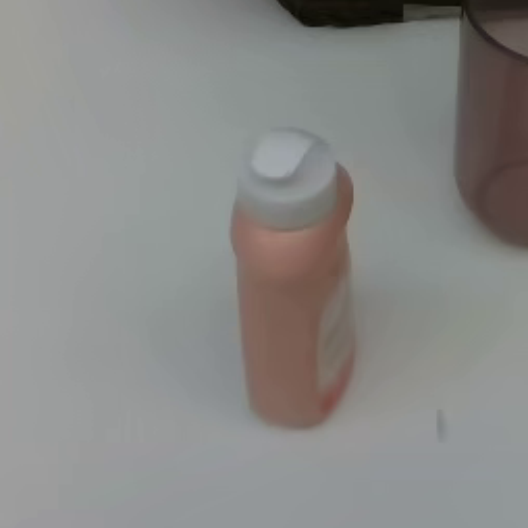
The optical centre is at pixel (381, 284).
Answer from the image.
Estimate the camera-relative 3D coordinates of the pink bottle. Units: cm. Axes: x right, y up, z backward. (-2.4, -0.1, -35.3)
